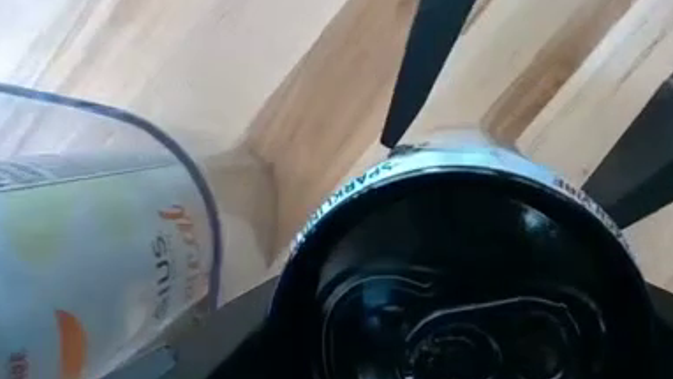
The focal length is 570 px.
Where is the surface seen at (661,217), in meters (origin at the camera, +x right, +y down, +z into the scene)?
(0.136, 0.012, 0.223)

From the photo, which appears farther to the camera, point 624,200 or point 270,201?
point 270,201

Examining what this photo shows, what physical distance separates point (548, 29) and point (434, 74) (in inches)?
4.48

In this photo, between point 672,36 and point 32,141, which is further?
point 32,141

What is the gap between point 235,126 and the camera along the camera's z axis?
0.241 metres

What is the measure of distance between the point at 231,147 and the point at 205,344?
0.173m

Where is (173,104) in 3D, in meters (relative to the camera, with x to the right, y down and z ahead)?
(-0.065, -0.034, 0.243)

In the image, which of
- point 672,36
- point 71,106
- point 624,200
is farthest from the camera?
point 71,106

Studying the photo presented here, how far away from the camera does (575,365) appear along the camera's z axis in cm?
7.6

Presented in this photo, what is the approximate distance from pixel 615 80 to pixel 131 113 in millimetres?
198

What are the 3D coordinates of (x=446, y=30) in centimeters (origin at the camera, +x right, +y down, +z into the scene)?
(2.5, -3.6, 12.7)

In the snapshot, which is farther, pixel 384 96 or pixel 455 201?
pixel 384 96

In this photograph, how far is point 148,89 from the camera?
243 mm

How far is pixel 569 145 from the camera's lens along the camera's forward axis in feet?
0.736

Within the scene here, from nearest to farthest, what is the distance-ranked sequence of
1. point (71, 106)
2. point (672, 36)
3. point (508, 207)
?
point (508, 207) < point (672, 36) < point (71, 106)

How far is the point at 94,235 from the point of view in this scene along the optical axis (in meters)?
0.117

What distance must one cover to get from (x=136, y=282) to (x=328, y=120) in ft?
0.411

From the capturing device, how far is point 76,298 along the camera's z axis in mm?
105

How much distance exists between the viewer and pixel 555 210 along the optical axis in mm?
75

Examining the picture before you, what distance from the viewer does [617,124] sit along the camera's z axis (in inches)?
8.71

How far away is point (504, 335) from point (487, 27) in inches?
6.89

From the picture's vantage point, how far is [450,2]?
124 millimetres

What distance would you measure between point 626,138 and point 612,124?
9.8 cm
